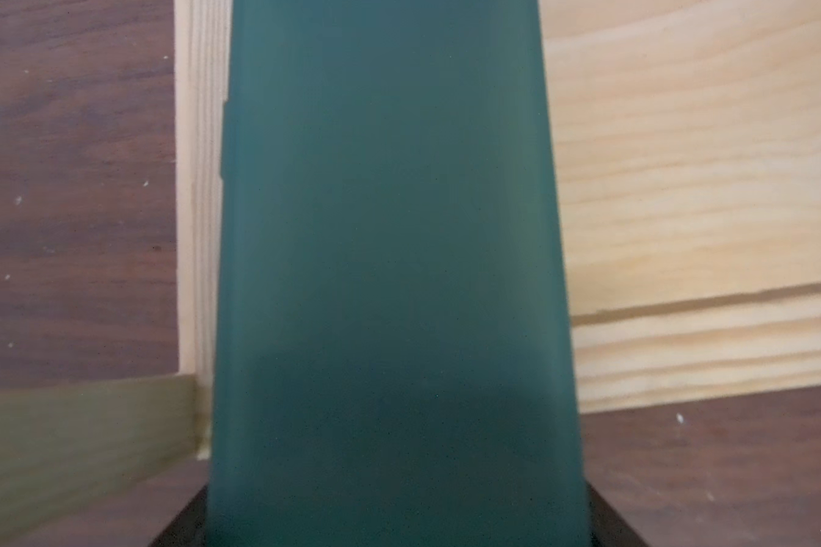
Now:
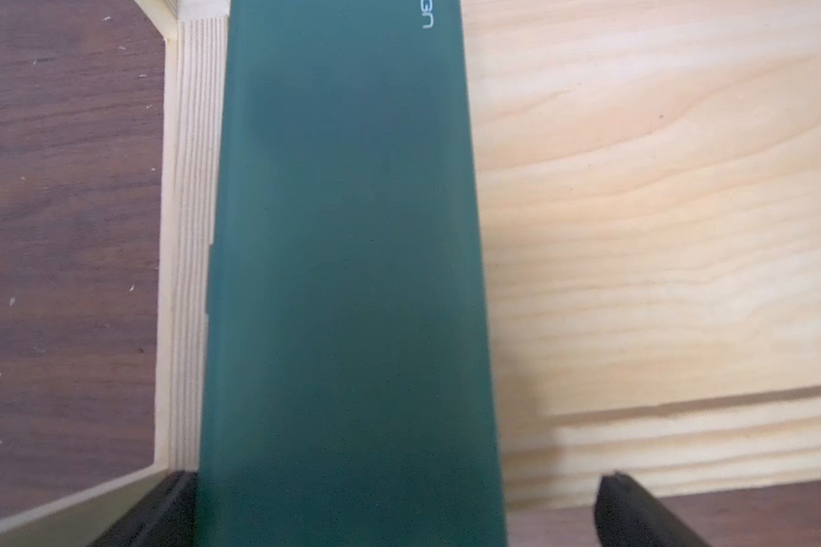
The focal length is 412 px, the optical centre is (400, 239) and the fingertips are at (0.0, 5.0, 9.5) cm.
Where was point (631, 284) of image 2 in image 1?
[719, 159]
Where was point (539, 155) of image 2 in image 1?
[606, 21]
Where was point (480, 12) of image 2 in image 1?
out of view
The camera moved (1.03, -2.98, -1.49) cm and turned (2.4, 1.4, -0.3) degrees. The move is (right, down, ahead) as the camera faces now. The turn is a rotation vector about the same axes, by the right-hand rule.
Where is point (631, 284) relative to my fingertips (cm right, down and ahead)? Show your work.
In image 1: (719, 159)
Lens distortion: small
Without the rotation = (719, 159) rotated by (-2.4, -1.4, 0.3) degrees = (701, 180)
Parallax in y = 180 - 284 = -104 px
Pixels from centre = 180 - 239 = -59 px
Depth = (focal length * move down - pixels from centre * move ahead) / parallax = (412 * (-2.98) - (-59) * (-1.49)) / (-104) = (-1227.76 - 87.91) / (-104) = -1315.67 / (-104) = 12.7 cm
Right of the camera = (x - centre x) * depth / focal length = (631 - 400) * 12.7 / 412 = 7.1 cm
Down from the camera = (y - centre y) * depth / focal length = (284 - 239) * 12.7 / 412 = 1.4 cm
From the fingertips = (right, down, depth) - fingertips = (7.1, 1.4, 12.7) - (0.0, 5.0, 9.5) = (7.1, -3.6, 3.2) cm
Is that point where the fingertips would close? no
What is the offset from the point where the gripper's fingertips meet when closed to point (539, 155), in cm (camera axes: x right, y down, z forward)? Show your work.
In image 1: (606, 21)
Lens distortion: small
Without the rotation = (606, 21) rotated by (-2.4, -1.4, 0.3) degrees = (591, 46)
Parallax in y = 46 - 155 = -109 px
Pixels from centre = 46 - 239 = -193 px
Depth = (focal length * move down - pixels from centre * move ahead) / parallax = (412 * (-2.98) - (-193) * (-1.49)) / (-109) = (-1227.76 - 287.57) / (-109) = -1515.33 / (-109) = 13.9 cm
Right of the camera = (x - centre x) * depth / focal length = (539 - 400) * 13.9 / 412 = 4.7 cm
Down from the camera = (y - centre y) * depth / focal length = (155 - 239) * 13.9 / 412 = -2.8 cm
From the fingertips = (right, down, depth) - fingertips = (4.7, -2.8, 13.9) - (0.0, 5.0, 9.5) = (4.7, -7.8, 4.4) cm
Is that point where the fingertips would close? no
